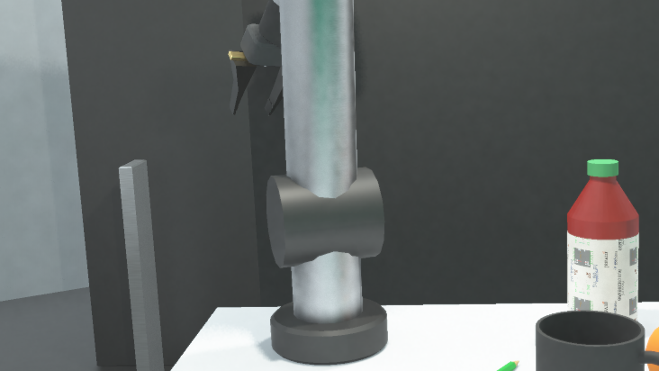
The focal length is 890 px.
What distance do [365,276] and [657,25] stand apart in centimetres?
56.1

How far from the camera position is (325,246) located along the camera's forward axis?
2.839ft

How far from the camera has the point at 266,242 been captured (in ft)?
4.488

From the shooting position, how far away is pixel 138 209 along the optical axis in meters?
2.662

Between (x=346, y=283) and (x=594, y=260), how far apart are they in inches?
9.77

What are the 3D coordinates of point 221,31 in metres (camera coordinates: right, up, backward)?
(-0.333, 0.478, -2.741)

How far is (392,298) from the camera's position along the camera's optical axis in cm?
136.2

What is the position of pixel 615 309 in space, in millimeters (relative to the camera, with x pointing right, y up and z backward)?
(286, -124, -883)

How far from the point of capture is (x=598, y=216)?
0.872 metres

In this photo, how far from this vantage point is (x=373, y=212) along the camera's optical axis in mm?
870

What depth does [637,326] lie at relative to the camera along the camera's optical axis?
0.701 m

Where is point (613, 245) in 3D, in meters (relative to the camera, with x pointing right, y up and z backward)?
(0.280, -0.059, -0.871)

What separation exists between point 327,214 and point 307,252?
4.3 cm

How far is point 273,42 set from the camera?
1166mm

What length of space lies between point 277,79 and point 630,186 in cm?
53.7

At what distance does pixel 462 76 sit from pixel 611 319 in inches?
24.47

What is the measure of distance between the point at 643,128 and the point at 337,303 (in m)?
0.623

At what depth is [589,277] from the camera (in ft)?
2.903
